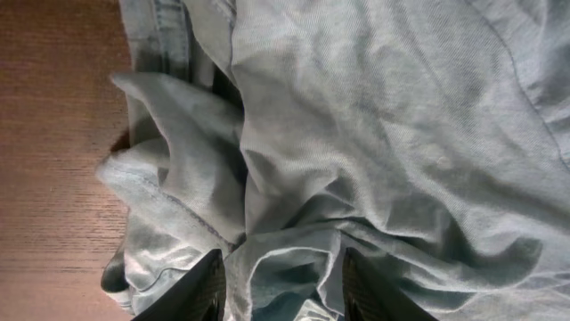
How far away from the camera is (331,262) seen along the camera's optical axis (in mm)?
118

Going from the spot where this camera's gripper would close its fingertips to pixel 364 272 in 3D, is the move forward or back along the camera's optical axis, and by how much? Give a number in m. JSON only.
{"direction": "back", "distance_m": 0.021}

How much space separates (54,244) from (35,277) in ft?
0.142

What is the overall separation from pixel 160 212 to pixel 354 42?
0.113m

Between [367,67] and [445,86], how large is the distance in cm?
3.0

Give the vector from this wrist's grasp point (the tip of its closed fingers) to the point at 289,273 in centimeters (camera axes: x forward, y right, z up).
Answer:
(3.8, 0.2, -1.8)

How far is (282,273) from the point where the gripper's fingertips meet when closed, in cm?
4.1

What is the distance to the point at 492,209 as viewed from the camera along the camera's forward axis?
0.120 metres

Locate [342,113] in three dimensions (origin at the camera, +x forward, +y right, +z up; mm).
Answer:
(113, 22, 19)

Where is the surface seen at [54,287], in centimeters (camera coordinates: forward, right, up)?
(19.5, -15.8, -8.6)

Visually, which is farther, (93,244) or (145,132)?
(93,244)

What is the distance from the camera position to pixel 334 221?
0.416 ft

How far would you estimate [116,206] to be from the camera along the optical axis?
6.05 inches

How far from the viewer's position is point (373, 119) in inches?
4.50

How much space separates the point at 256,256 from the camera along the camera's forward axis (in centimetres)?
10.9

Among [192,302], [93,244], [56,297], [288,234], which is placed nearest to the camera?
[192,302]

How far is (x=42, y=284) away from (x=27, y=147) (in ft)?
0.382

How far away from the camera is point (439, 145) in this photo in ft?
0.386

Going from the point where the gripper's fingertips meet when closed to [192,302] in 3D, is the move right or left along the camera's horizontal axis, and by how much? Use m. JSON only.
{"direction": "left", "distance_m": 0.020}

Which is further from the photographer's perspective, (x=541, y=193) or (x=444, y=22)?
(x=541, y=193)

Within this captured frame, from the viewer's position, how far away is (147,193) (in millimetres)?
132

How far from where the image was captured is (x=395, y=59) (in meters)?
0.103

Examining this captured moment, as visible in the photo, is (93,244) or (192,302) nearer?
(192,302)

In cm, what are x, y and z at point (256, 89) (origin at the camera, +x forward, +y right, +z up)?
(10.8, -1.1, 2.7)

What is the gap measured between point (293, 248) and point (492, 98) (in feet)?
0.309

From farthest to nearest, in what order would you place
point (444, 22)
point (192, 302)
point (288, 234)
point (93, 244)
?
point (93, 244) → point (288, 234) → point (444, 22) → point (192, 302)
